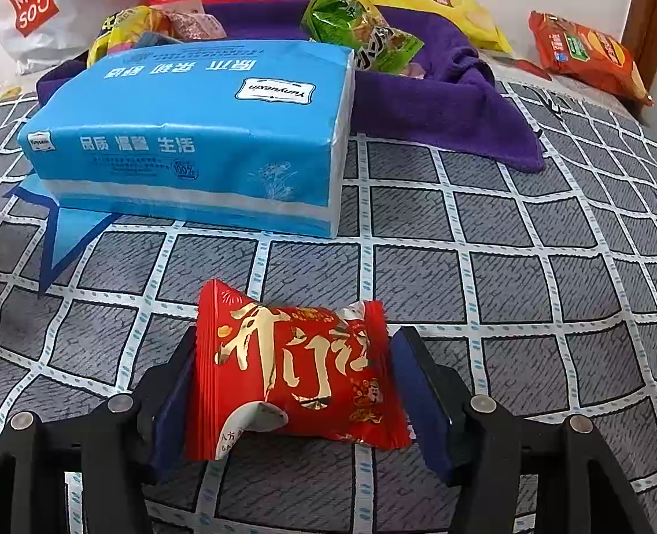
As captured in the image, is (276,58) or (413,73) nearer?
(276,58)

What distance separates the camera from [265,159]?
0.114 metres

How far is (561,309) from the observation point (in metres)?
0.132

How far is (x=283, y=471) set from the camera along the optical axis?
0.304 feet

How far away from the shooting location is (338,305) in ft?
0.437

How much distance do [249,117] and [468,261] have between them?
105 millimetres

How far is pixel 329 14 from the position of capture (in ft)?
0.567

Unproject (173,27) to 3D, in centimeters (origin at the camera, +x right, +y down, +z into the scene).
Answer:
(-12.3, -19.2, 22.0)

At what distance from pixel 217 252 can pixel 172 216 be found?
0.031m

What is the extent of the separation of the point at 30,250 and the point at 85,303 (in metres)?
0.059

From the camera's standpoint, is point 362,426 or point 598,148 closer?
point 362,426

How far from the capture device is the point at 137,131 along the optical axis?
11.0 cm

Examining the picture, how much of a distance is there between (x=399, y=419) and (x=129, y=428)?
0.242 feet

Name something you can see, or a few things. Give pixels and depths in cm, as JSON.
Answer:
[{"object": "purple towel", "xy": [439, 105], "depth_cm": 17.5}, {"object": "blue tissue pack", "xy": [196, 131], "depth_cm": 10.9}, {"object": "red candy packet", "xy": [294, 369], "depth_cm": 8.9}]

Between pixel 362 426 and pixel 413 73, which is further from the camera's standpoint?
pixel 413 73

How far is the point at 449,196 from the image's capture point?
16.9 cm

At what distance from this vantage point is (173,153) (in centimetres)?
11.7

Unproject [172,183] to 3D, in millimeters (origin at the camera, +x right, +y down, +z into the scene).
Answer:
(-63, -33, 131)
